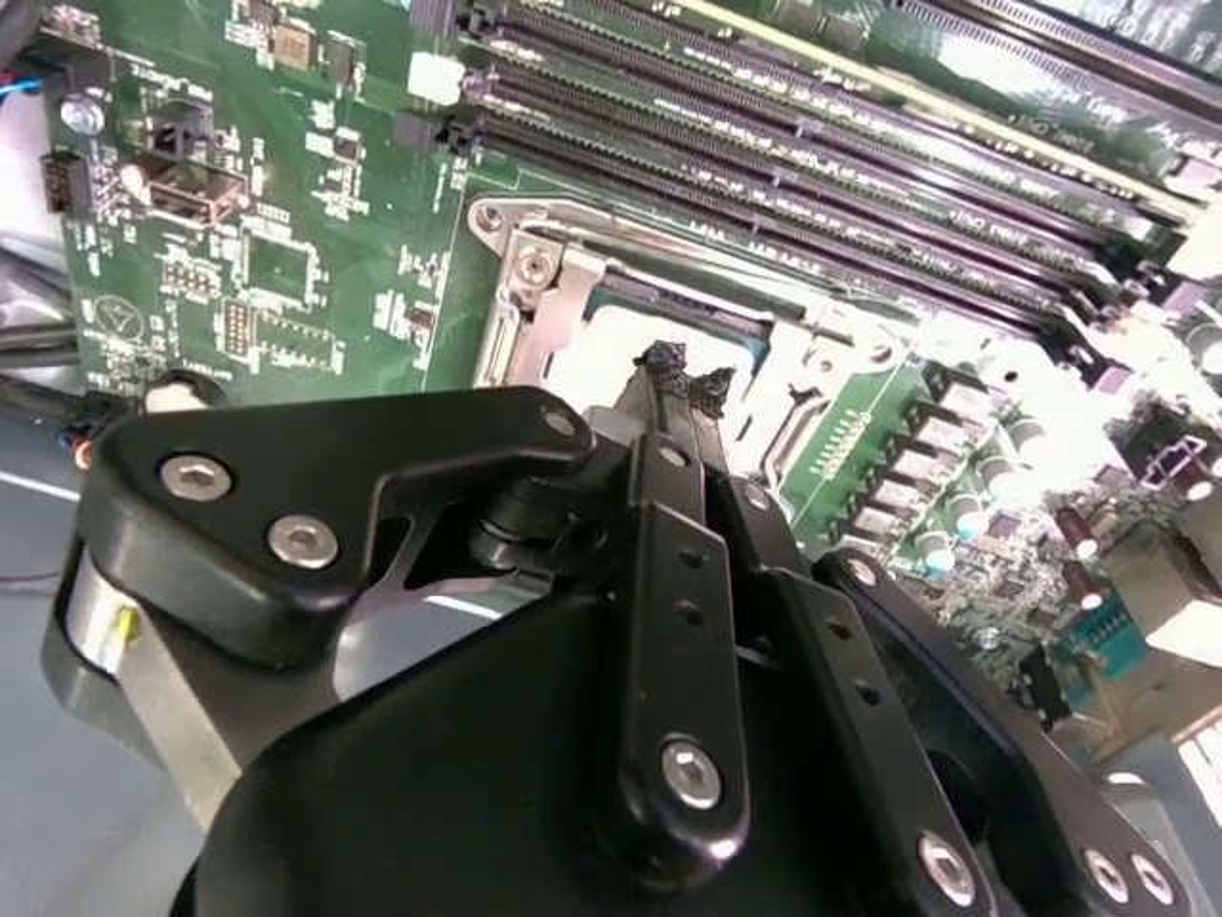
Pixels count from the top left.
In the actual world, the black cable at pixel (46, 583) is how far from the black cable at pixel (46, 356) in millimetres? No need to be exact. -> roughly 64 mm
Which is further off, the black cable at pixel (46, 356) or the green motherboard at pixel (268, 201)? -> the black cable
